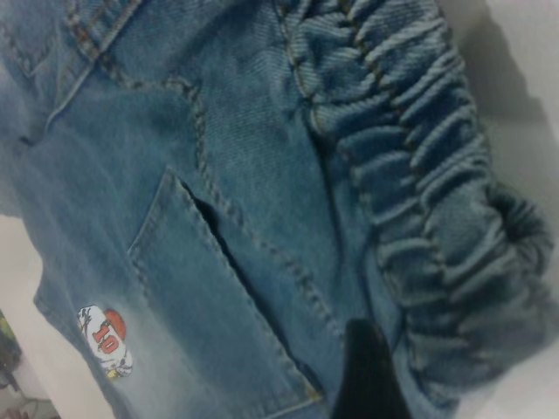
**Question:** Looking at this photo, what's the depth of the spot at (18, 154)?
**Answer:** 35.6 cm

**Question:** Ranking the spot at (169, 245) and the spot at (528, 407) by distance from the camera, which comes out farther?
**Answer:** the spot at (169, 245)

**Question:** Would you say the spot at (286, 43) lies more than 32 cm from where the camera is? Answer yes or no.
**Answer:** no

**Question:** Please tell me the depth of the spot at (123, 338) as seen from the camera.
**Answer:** 37.6 cm

